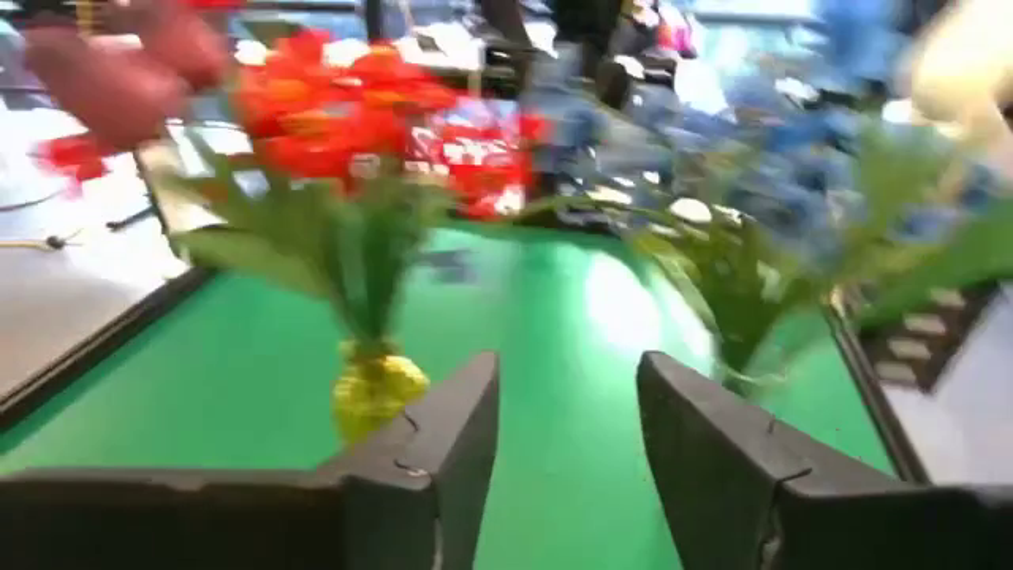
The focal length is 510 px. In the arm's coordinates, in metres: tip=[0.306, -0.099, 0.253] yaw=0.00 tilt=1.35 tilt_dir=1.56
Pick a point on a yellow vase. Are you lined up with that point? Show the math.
Yellow vase: pixel (377, 388)
Spot straight below the gripper: below the picture
Offset right in the picture ≈ -0.089 m
Offset up in the picture ≈ 0.156 m
Picture right, in the arm's axes = (cos(yaw), sin(yaw)) = (cos(0.00), sin(0.00)) = (1.000, 0.000)
Picture up, in the arm's axes = (-sin(yaw), cos(yaw)) = (0.000, 1.000)
Move = offset right × picture right + offset up × picture up = -0.089 × (1.000, 0.000) + 0.156 × (0.000, 1.000) = (-0.089, 0.156) m
Target = tip + move = (0.306, -0.099) + (-0.089, 0.156) = (0.217, 0.057) m
Length of the move = √((-0.089)² + 0.156²) = 0.180 m
Lined up (within 0.02 m)? 0.180 ≥ 0.02, so no
